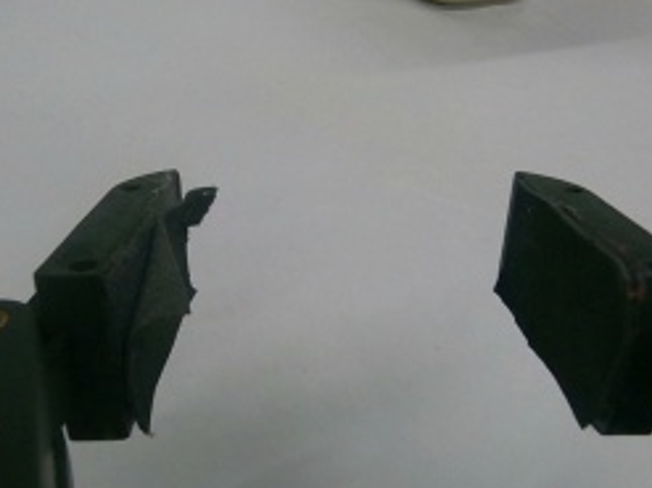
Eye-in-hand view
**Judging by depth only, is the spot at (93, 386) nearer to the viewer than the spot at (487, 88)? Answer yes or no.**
yes

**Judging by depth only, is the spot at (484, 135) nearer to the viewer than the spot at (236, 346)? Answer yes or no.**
no

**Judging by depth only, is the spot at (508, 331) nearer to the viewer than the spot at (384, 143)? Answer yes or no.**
yes

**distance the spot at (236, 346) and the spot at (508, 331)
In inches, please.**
3.2 inches

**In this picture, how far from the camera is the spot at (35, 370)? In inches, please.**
2.5 inches

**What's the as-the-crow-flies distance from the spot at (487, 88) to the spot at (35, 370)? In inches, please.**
9.6 inches

